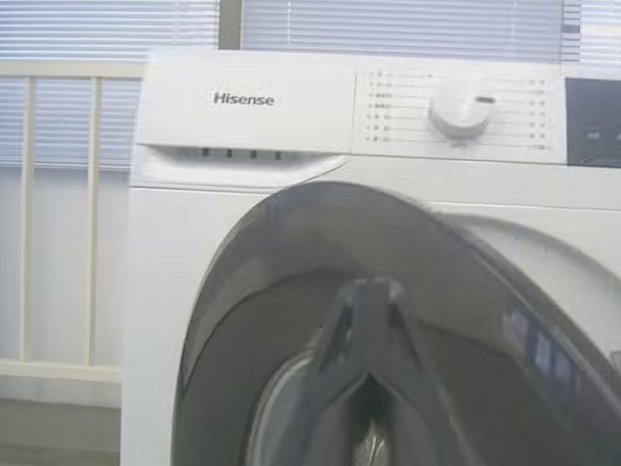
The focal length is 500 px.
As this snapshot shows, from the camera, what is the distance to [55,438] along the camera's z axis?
4.489 feet

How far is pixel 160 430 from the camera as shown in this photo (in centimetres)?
48.2

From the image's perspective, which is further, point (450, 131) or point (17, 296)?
point (17, 296)

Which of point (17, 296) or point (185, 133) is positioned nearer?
point (185, 133)

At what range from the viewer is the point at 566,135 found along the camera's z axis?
39.5 cm

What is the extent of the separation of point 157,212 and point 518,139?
1.045ft

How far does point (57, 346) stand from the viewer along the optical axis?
1.434 m

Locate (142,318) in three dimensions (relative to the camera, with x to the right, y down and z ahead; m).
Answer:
(-0.148, 0.076, 0.481)

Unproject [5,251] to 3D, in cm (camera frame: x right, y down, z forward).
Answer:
(-78.6, 4.5, 142.9)

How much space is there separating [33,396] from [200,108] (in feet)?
4.610

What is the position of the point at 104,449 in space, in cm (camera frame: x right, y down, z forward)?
(-48.5, 51.4, 130.7)

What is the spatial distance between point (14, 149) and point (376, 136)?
4.167ft

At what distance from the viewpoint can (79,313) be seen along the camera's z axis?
141.2cm

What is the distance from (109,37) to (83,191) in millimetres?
405

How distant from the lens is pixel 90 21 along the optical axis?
4.481 ft

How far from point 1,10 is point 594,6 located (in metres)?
1.543

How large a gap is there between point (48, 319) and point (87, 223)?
0.281 meters

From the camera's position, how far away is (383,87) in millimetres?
428

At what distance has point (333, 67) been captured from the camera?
0.440 meters

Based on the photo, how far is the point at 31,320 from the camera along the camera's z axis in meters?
1.432

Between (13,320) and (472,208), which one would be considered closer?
(472,208)
